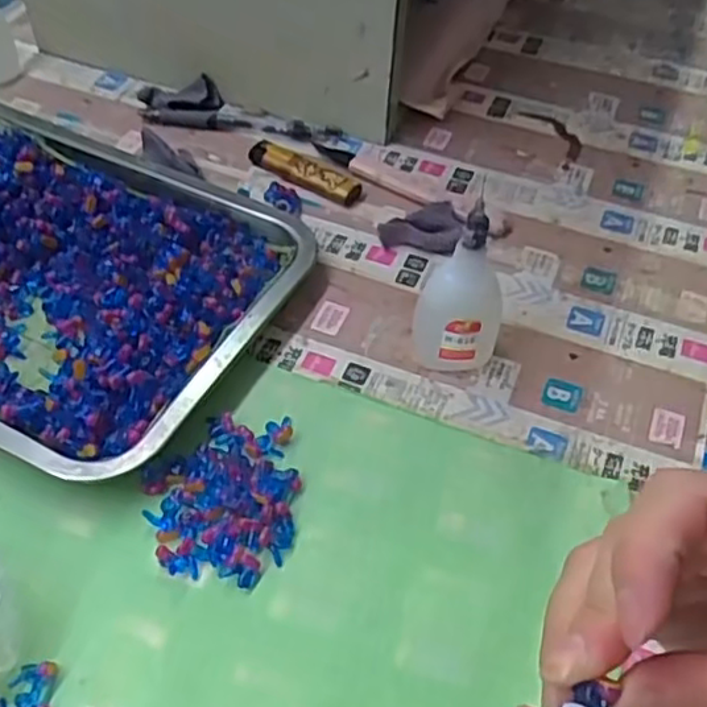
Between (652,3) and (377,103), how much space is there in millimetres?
326

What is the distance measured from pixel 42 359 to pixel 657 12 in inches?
23.55

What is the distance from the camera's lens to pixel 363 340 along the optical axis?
0.448 meters

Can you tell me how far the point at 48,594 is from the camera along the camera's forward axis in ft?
1.106

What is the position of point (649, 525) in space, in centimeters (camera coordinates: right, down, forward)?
(6.6, 3.9, 17.6)

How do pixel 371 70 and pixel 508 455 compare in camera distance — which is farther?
pixel 371 70

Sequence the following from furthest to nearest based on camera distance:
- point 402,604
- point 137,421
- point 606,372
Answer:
point 606,372, point 137,421, point 402,604

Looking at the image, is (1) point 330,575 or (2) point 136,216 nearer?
(1) point 330,575

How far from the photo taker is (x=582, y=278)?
0.490 m

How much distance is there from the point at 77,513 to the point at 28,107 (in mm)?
359

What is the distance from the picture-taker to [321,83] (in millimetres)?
577

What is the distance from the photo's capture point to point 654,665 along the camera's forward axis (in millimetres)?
179

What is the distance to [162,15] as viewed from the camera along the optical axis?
59.4 centimetres

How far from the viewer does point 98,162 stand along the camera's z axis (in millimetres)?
527

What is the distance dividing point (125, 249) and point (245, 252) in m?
0.070

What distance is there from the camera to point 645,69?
0.657 meters

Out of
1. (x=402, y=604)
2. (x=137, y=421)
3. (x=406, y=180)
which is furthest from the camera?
(x=406, y=180)

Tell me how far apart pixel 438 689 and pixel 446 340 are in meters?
0.175

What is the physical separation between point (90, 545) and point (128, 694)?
71 mm

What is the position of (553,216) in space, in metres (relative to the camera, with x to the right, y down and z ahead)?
(0.131, -0.089, 0.529)

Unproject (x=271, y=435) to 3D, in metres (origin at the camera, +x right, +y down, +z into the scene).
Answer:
(-0.041, 0.042, 0.396)

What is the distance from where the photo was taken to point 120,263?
0.463 meters

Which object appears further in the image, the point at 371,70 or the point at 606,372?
the point at 371,70
